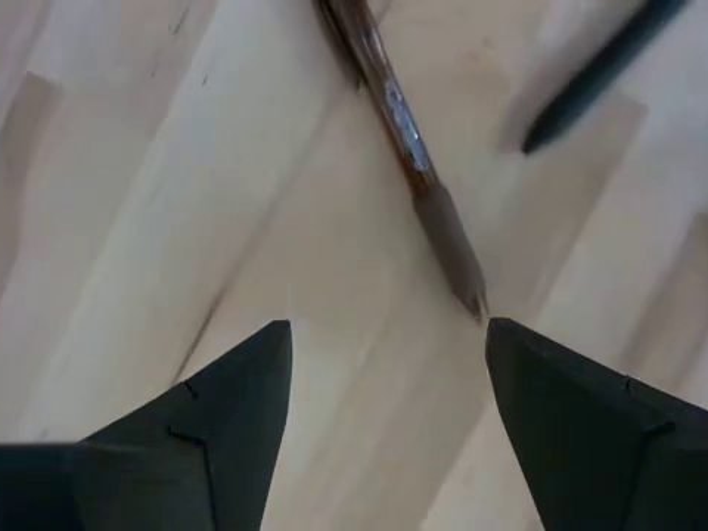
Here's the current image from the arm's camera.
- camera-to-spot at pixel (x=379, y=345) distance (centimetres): 15
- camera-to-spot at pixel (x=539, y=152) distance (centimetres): 15
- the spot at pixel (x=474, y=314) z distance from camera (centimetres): 15
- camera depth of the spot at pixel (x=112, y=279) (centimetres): 15
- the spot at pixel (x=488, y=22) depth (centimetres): 14
